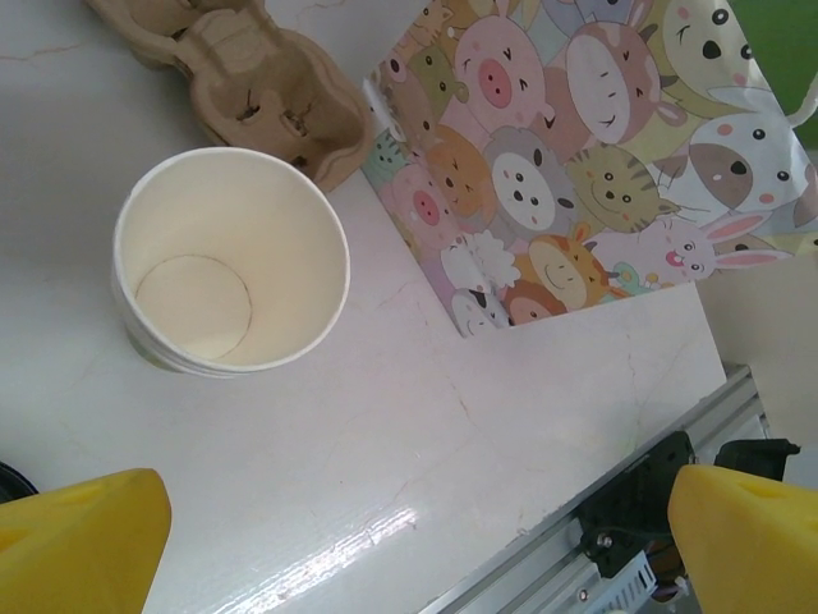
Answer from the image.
[request] In a top-to-bottom list of what's in the photo, would the black lid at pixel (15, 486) be placed after the cup?
[reply] Yes
[request] If the photo were flipped horizontally, which side would the black lid be on, right or left?
[reply] Right
[request] If we keep only the pixel columns to the right of the black lid's center, is the cup's center kept?
[reply] Yes
